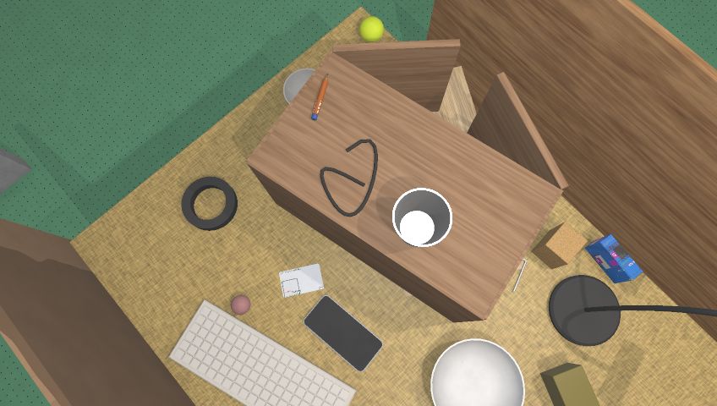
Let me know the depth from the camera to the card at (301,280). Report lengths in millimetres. Close to 1040 millimeters.
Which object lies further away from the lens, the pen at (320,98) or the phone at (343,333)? That's the phone.
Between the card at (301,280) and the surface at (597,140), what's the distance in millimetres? The distance is about 908 millimeters.
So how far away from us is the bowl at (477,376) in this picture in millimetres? 984 millimeters.
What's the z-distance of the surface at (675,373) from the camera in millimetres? Depth: 984 millimeters.
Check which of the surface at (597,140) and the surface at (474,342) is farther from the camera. The surface at (597,140) is more distant.
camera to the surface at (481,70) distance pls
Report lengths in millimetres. Somewhere near 1585 millimeters.
